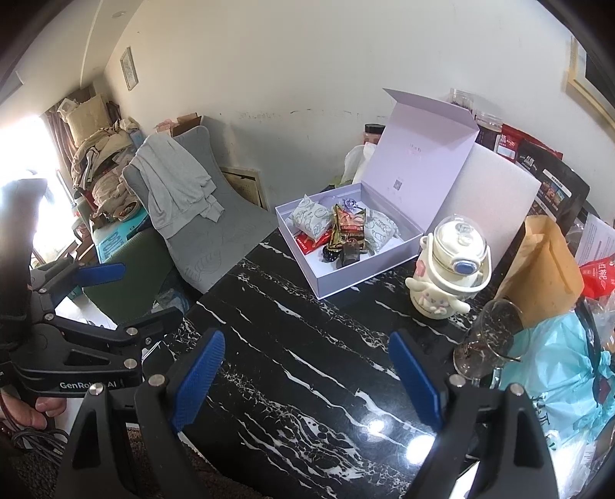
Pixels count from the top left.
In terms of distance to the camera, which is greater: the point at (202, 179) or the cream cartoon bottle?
The point at (202, 179), it's more distant.
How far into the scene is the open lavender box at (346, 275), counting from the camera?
It's 39.9 centimeters away.
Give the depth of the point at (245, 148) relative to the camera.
Roughly 98.0 centimeters.
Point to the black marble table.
(307, 345)
